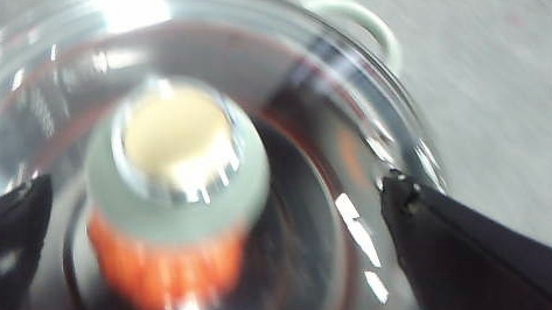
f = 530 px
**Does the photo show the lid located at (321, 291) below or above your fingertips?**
below

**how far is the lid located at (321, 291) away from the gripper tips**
0.052 m

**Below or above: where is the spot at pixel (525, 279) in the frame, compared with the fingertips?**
below

